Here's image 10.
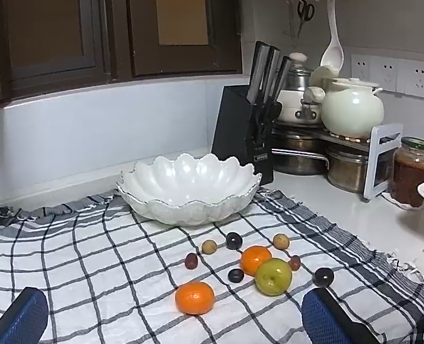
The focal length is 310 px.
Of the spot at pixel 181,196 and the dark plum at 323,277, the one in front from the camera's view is the dark plum at 323,277.
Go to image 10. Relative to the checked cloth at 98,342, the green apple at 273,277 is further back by 2.8 inches.
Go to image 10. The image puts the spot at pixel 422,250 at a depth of 17.6 inches.
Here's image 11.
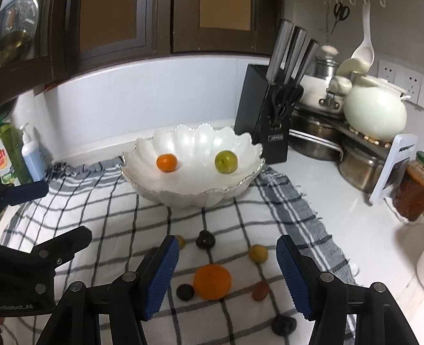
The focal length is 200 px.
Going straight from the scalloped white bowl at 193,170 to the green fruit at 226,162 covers 3.2 inches.
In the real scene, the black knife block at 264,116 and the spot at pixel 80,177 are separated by 19.0 inches, point to point.
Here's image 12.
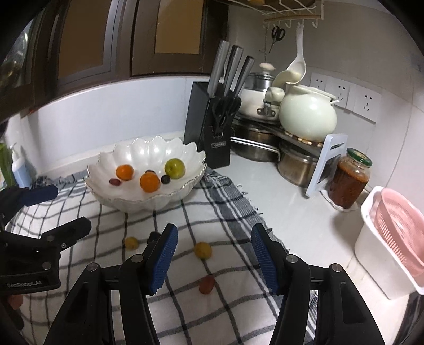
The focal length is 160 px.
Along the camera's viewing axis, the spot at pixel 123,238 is 9.6 inches out.
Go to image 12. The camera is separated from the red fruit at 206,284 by 7.4 inches.
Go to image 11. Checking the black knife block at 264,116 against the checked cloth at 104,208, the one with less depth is the checked cloth.
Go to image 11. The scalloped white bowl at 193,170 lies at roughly 17.2 inches from the camera.
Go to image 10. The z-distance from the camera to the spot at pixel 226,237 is 20.4 inches.
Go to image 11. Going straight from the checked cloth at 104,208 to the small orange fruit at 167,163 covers 6.4 inches.
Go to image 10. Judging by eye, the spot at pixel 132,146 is 28.8 inches from the camera.
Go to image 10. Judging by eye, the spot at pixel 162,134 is 30.4 inches from the camera.
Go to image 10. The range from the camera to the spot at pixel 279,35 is 34.7 inches.
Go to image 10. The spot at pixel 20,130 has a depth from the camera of 22.2 inches.
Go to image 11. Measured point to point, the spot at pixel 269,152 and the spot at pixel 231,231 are 9.1 inches apart.
